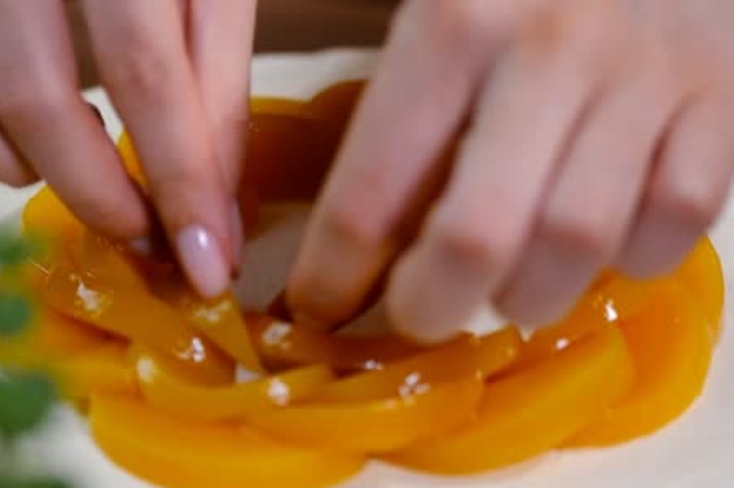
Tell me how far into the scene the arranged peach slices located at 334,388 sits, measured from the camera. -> 41.2 cm
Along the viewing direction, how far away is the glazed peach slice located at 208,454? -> 40.8 cm
